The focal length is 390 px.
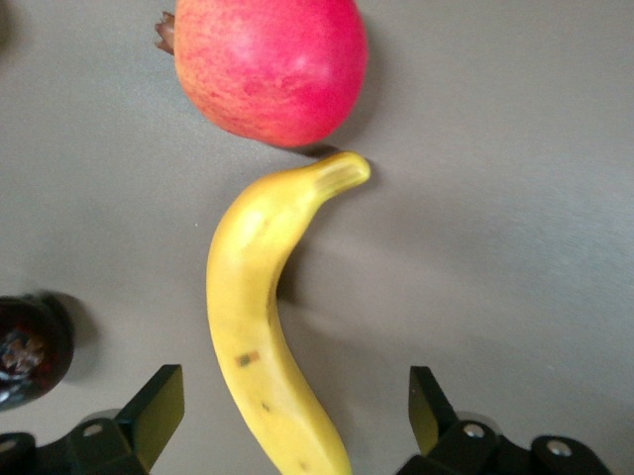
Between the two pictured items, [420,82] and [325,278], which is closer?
[420,82]

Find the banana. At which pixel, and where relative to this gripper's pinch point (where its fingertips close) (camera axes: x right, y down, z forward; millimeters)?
(260, 307), offset (-19, -30, 23)

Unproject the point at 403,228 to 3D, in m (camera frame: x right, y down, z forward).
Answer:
(0.044, -0.007, 0.204)

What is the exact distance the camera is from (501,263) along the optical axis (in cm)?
20.1

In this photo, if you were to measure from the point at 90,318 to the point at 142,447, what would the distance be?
0.507 ft

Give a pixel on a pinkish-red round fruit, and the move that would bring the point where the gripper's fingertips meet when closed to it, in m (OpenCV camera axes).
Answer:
(267, 64), offset (-0.007, -0.122, -0.035)

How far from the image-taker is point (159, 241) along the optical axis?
0.22 metres

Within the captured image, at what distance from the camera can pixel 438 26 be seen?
0.18 metres

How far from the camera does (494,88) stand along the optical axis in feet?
0.61

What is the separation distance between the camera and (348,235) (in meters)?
0.21

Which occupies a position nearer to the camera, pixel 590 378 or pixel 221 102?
pixel 221 102

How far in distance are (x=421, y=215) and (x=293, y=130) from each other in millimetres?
87

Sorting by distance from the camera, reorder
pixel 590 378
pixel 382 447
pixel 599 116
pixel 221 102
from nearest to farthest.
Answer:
pixel 221 102
pixel 599 116
pixel 590 378
pixel 382 447

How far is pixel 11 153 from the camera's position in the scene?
0.736 ft

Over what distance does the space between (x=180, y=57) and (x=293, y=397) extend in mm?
163

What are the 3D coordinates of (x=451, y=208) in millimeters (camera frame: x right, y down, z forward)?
(68, -17, 198)

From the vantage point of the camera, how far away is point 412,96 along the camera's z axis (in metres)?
0.19

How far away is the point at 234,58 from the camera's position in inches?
5.12

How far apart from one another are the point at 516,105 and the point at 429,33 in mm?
55
